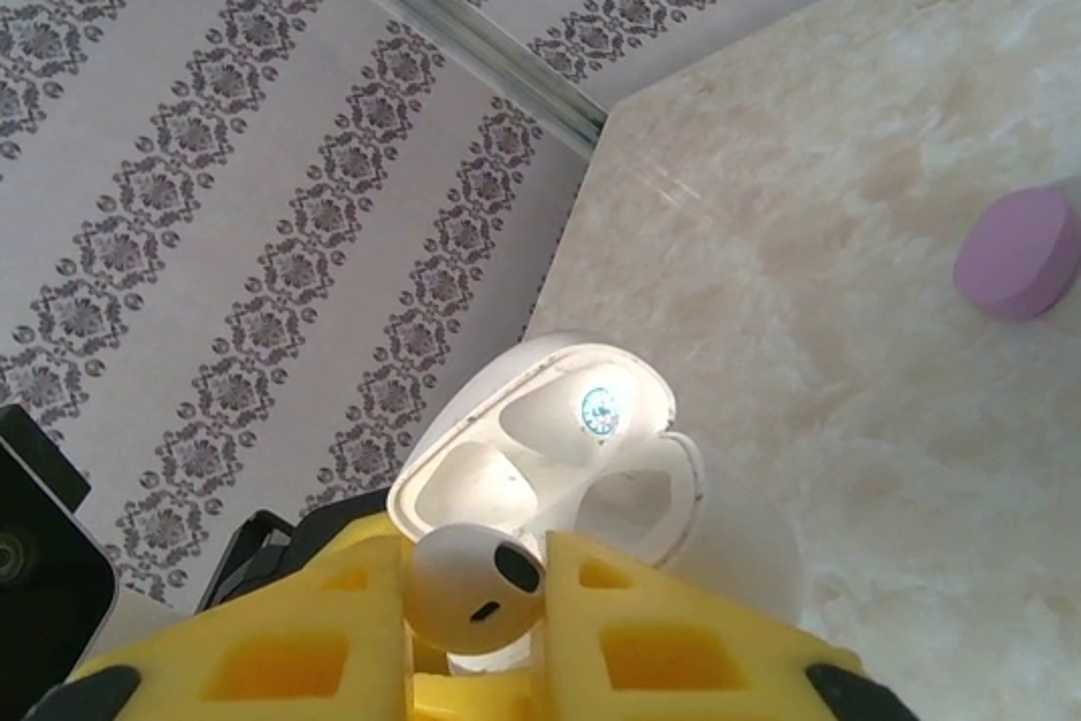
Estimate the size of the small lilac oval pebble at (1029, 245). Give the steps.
Physical span ≈ 6.0 cm
Endpoints: (985, 312), (1063, 194)
Span in pixels = sqrt((1063 - 985)^2 + (312 - 194)^2) = 141 px
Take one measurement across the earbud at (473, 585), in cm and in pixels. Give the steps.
Physical span ≈ 1.3 cm
Endpoints: (473, 526), (473, 655)
Span in pixels = 655 - 526 = 129 px
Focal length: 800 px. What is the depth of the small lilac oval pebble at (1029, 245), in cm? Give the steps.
Distance from the camera = focal length * physical span / span in pixels = 800 * 6.0 / 141 = 34.0 cm
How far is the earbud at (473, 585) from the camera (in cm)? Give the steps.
Distance from the camera = focal length * physical span / span in pixels = 800 * 1.3 / 129 = 8.1 cm
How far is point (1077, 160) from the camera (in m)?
0.37
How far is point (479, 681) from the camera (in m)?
0.10
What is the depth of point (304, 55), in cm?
74.7
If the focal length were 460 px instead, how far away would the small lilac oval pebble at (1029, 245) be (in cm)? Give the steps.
Distance from the camera = focal length * physical span / span in pixels = 460 * 6.0 / 141 = 19.6 cm
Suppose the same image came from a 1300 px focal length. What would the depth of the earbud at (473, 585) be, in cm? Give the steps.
Distance from the camera = focal length * physical span / span in pixels = 1300 * 1.3 / 129 = 13.1 cm
